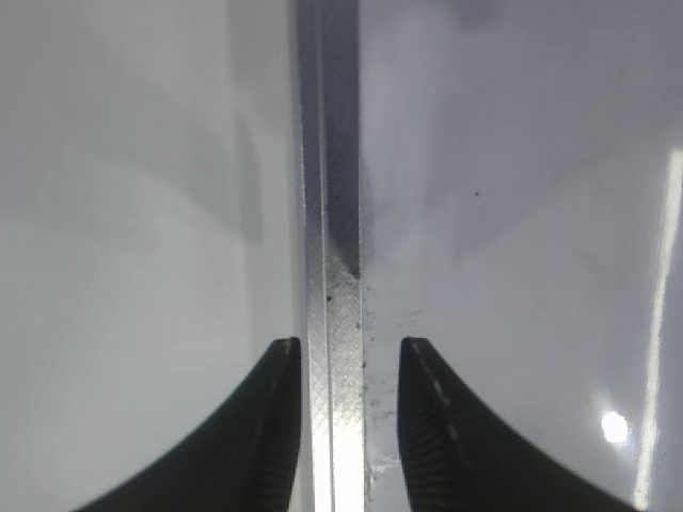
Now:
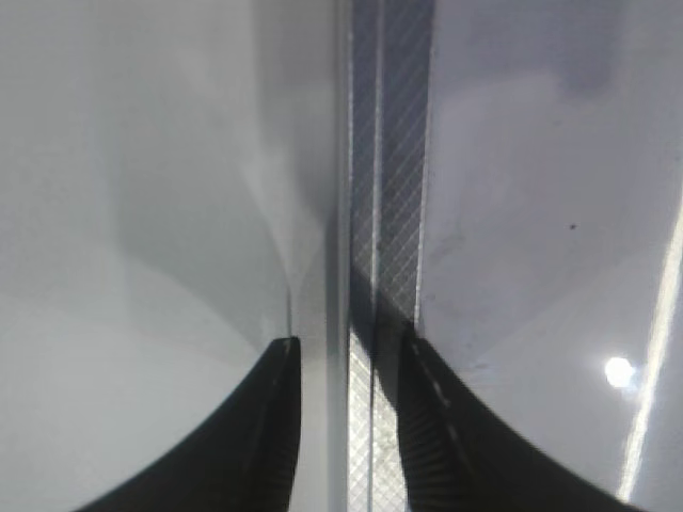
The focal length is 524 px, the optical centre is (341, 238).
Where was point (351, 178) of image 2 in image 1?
[304, 156]
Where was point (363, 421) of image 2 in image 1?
[323, 363]
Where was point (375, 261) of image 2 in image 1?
[324, 218]
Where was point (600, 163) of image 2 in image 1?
[491, 142]
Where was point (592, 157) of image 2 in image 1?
[485, 137]
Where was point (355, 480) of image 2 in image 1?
[319, 420]
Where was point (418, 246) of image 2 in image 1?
[358, 208]
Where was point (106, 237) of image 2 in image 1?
[115, 204]
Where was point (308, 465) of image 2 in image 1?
hidden
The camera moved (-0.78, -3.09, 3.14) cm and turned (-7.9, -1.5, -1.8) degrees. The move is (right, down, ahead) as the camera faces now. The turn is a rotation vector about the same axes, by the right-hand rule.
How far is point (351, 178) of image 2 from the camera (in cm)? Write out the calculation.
Same point in image 1: (304, 156)
Lens distortion: small
With the camera's turn undone = (304, 156) rotated by (7.9, 1.5, 1.8) degrees = (321, 79)
Parallax in y = 79 - 178 = -99 px
Pixels from centre = 79 - 238 = -159 px
Depth = (focal length × move down - pixels from centre × move ahead) / parallax = (524 × (-3.09) - (-159) × 3.14) / (-99) = (-1619.16 - (-499.26)) / (-99) = -1119.9 / (-99) = 11.3 cm
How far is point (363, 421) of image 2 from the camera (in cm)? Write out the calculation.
Same point in image 1: (323, 363)
Lens distortion: small
With the camera's turn undone = (323, 363) rotated by (7.9, 1.5, 1.8) degrees = (334, 288)
Parallax in y = 288 - 421 = -133 px
Pixels from centre = 288 - 238 = 50 px
Depth = (focal length × move down - pixels from centre × move ahead) / parallax = (524 × (-3.09) - 50 × 3.14) / (-133) = (-1619.16 - 157) / (-133) = -1776.16 / (-133) = 13.4 cm
